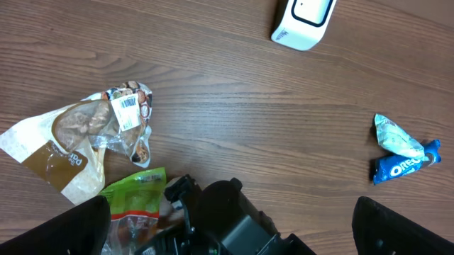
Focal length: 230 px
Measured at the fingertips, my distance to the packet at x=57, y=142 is 33.7 centimeters.
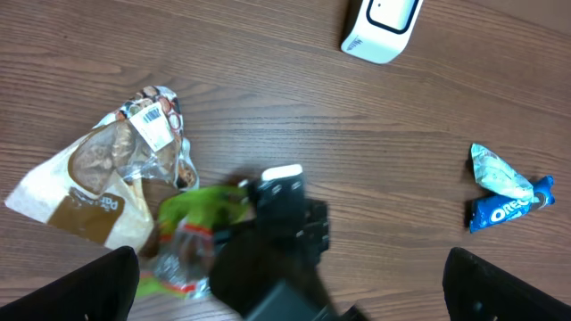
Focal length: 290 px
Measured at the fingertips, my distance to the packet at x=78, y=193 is 32.1 centimeters.
